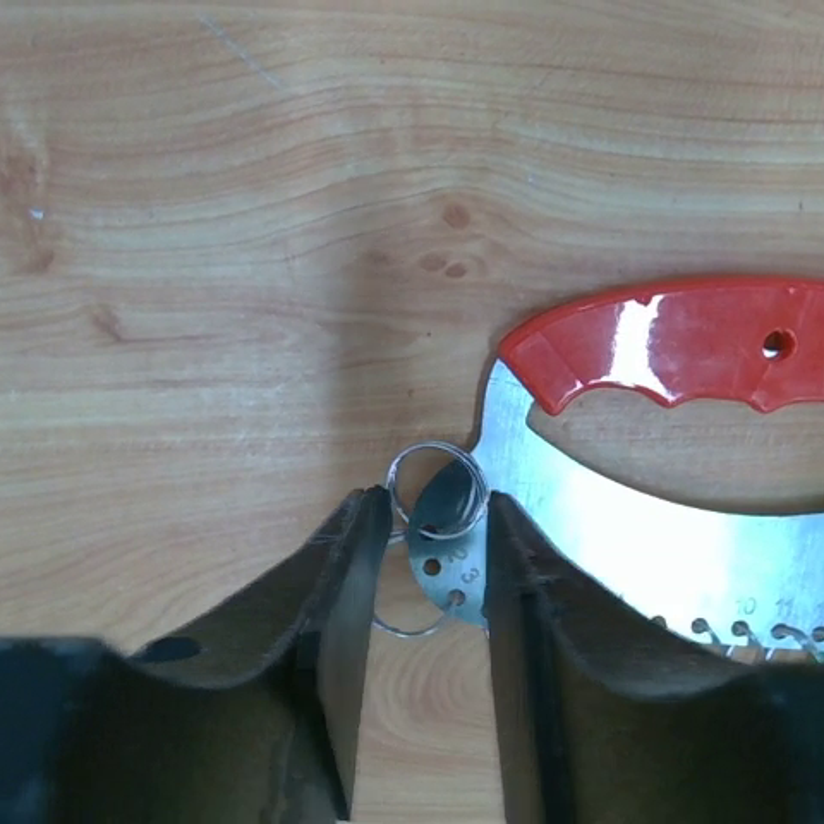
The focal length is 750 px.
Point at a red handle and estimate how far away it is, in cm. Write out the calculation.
Location: (763, 342)
Opposite edges: (762, 410), (767, 276)
Size in pixels = sqrt((767 - 762)^2 + (410 - 276)^2) = 134 px
Physical size: about 3.0 cm
Depth = focal length * physical size / size in pixels = 750 * 3.0 / 134 = 16.8 cm
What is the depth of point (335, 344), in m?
0.162
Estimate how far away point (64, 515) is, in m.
0.169
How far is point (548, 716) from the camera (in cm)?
6.7
